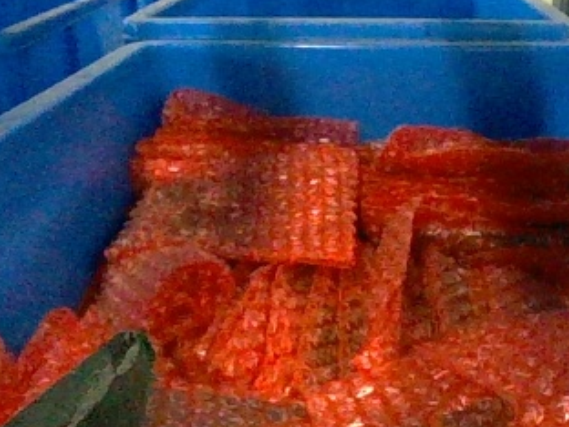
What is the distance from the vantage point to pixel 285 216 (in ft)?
1.37

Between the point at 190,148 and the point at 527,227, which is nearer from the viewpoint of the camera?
the point at 527,227

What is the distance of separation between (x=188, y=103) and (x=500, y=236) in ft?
0.76

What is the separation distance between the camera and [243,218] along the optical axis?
0.42 meters

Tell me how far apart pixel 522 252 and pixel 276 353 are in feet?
0.59

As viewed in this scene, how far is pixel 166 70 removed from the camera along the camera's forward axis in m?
0.55

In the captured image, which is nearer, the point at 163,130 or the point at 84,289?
the point at 84,289

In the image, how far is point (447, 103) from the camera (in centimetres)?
53.7

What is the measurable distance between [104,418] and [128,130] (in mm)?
429

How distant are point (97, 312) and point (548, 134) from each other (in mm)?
358

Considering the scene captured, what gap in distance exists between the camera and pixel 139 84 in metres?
0.52

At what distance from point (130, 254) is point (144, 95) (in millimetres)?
157

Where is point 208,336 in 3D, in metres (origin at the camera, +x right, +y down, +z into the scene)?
(-0.032, 0.054, 0.327)

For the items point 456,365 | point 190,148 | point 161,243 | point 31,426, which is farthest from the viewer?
point 190,148

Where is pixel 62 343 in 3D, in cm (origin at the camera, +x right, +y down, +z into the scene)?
(-8.3, 4.9, 29.0)

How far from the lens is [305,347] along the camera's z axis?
1.095 ft

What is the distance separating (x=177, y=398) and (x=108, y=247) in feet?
0.67

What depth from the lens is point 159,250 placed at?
0.38 meters

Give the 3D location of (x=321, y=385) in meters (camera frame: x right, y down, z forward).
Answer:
(0.016, 0.071, 0.305)

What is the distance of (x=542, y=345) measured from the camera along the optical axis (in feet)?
0.92

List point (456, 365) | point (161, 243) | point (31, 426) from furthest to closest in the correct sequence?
point (161, 243) → point (456, 365) → point (31, 426)

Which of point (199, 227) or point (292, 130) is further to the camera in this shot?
point (292, 130)

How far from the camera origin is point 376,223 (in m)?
0.42
